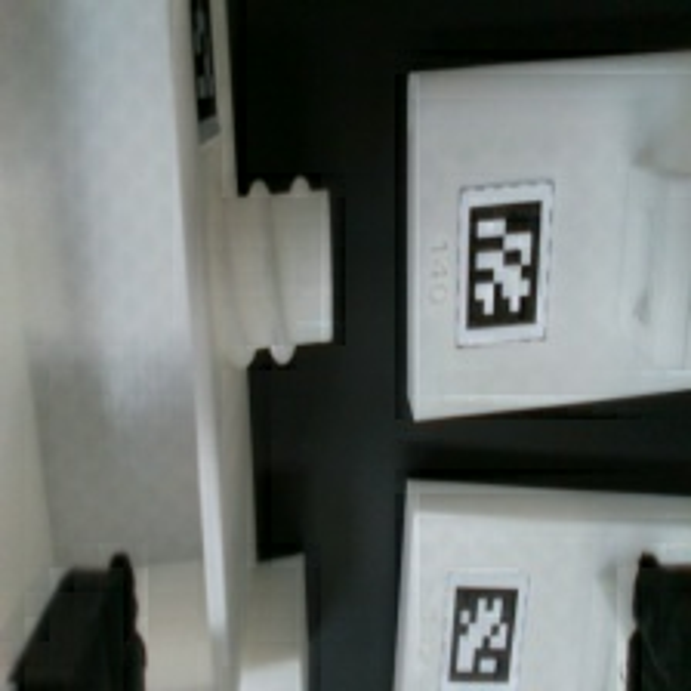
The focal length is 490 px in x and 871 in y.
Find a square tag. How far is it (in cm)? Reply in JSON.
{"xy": [504, 245], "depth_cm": 13.3}
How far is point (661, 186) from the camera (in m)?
0.119
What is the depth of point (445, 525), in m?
0.146
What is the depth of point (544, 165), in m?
0.130
